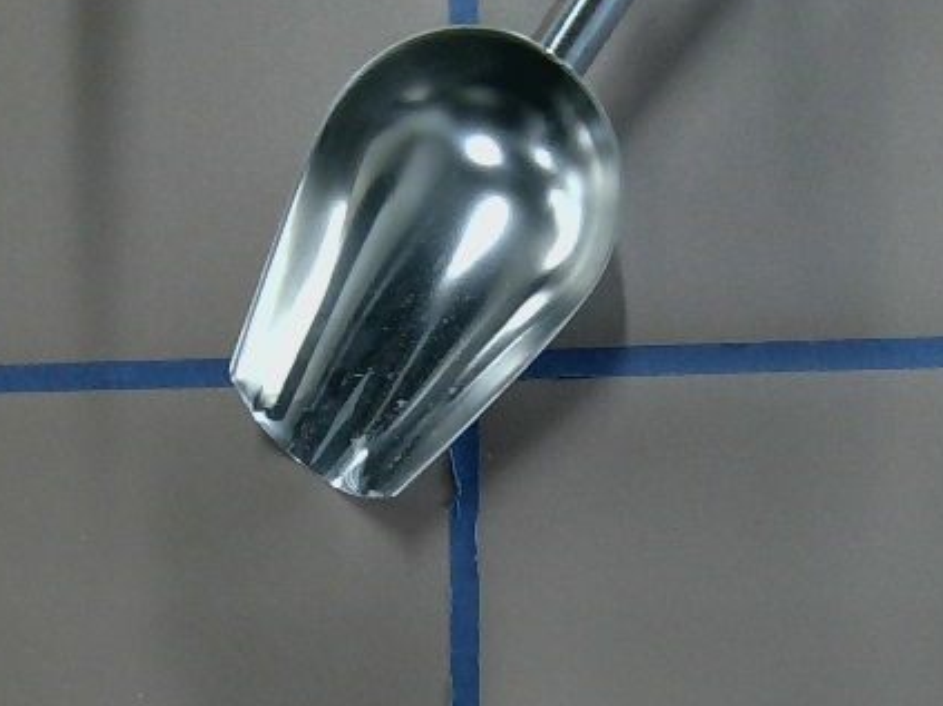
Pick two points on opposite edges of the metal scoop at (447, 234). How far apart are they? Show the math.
Real span ~ 14.8 cm
Edges: (341, 489), (528, 41)
Span in pixels = sqrt((528 - 341)**2 + (489 - 41)**2) = 485 px
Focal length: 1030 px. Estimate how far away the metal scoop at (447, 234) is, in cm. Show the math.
Depth = focal length * real span / span in pixels = 1030 * 14.8 / 485 = 31.4 cm
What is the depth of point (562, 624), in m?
0.340
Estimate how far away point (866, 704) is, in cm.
32.9
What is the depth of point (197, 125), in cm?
35.8
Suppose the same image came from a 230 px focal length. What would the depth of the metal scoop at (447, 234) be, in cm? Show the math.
Depth = focal length * real span / span in pixels = 230 * 14.8 / 485 = 7.0 cm
